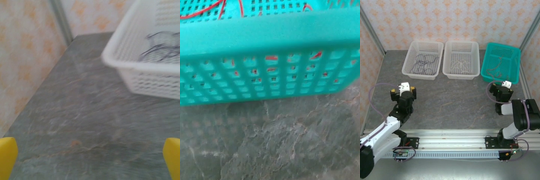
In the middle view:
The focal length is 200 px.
- shift to point the jaws at the teal basket at (x=259, y=35) (metres; positive means right and up): (0.00, 0.05)
